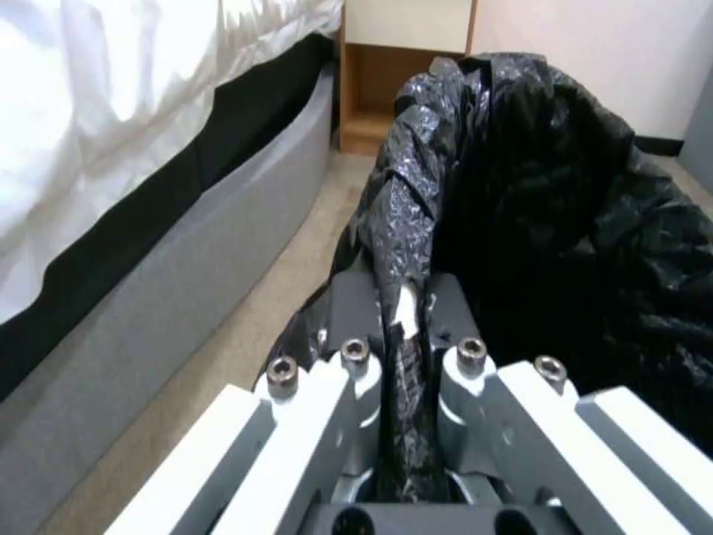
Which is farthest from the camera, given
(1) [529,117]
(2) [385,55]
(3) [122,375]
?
(2) [385,55]

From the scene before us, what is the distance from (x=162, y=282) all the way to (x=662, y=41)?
1.62 meters

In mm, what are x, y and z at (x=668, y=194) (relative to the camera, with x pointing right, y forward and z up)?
(162, 186, 28)

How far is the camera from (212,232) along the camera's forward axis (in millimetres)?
623

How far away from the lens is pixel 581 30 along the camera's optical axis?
126.2 centimetres

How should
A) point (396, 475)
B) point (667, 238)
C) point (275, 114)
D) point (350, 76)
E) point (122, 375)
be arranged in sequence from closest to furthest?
1. point (396, 475)
2. point (667, 238)
3. point (122, 375)
4. point (275, 114)
5. point (350, 76)

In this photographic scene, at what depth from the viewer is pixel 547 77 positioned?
0.537 feet

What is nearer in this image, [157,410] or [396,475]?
[396,475]

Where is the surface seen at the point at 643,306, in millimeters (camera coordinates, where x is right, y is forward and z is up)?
(165, 207, -18)

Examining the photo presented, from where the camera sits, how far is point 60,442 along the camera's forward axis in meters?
0.44

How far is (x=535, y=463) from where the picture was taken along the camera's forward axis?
69 millimetres

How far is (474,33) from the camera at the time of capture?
4.377 feet

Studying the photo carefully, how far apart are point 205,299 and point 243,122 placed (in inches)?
10.40

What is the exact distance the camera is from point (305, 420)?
7.3cm

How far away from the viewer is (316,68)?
1.10 m

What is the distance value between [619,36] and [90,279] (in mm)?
1596

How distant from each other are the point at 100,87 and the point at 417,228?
1.130ft

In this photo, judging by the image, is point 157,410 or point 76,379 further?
point 157,410

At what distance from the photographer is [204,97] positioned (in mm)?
484

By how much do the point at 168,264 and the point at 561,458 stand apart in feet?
1.90

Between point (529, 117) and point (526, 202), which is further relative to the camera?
point (526, 202)

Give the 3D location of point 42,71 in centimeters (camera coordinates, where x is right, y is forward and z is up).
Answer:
(-23.9, 27.3, 11.1)

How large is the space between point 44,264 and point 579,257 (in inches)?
16.68
